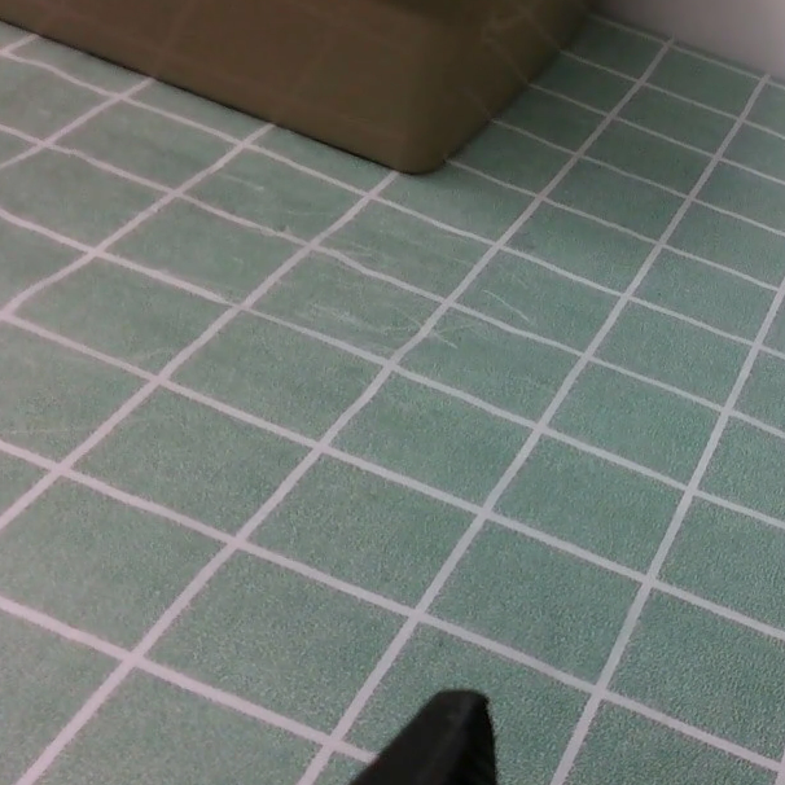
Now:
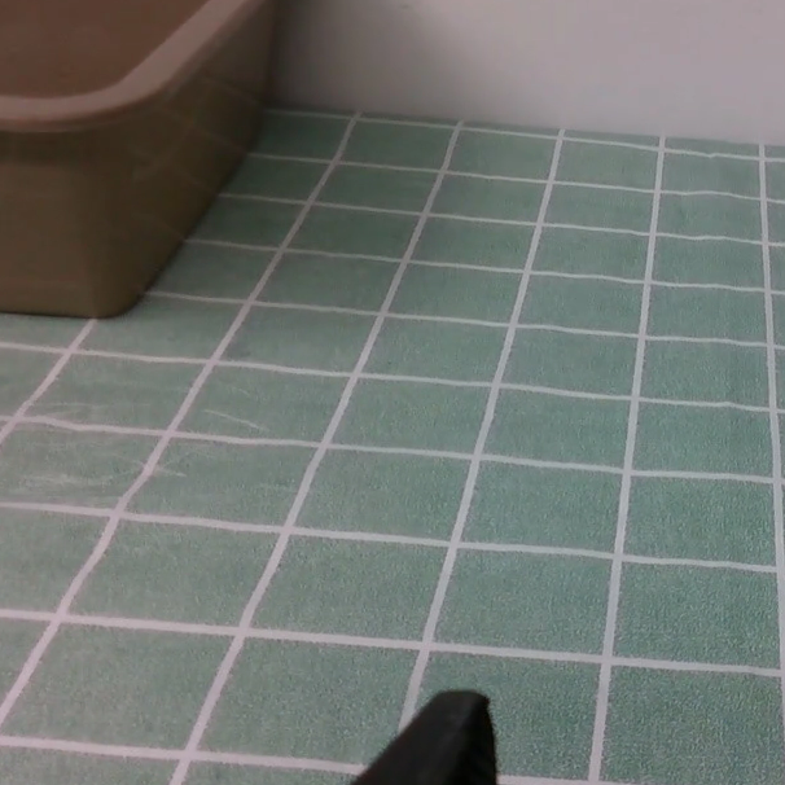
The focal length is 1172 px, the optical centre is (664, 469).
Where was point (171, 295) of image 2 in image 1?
[471, 170]
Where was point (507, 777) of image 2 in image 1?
[704, 734]
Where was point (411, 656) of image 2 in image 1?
[634, 586]
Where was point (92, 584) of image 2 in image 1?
[356, 425]
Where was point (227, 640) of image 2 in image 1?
[469, 517]
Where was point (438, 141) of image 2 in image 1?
[742, 88]
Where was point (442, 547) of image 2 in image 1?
[679, 489]
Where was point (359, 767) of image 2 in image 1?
[568, 678]
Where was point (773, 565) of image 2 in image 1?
out of view
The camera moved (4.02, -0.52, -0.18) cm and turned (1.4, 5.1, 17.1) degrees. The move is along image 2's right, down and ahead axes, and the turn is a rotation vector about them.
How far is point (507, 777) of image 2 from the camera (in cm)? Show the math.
Same point in image 1: (704, 734)
Lens distortion: small
Without the rotation = (704, 734) rotated by (-1.4, -5.1, -17.1) degrees = (682, 755)
Parallax in x = 682 - 507 = 175 px
Pixels from centre = 682 - 664 = 18 px
Depth = (focal length * move right - pixels from centre * move ahead) / parallax = (1172 * 4.02 - 18 * (-0.18)) / 175 = (4711.44 - (-3.24)) / 175 = 4714.68 / 175 = 26.9 cm
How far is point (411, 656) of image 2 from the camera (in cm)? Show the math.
Same point in image 1: (634, 586)
Lens distortion: small
Without the rotation = (634, 586) rotated by (-1.4, -5.1, -17.1) degrees = (571, 634)
Parallax in x = 571 - 411 = 160 px
Pixels from centre = 571 - 664 = -93 px
Depth = (focal length * move right - pixels from centre * move ahead) / parallax = (1172 * 4.02 - (-93) * (-0.18)) / 160 = (4711.44 - 16.74) / 160 = 4694.7 / 160 = 29.3 cm
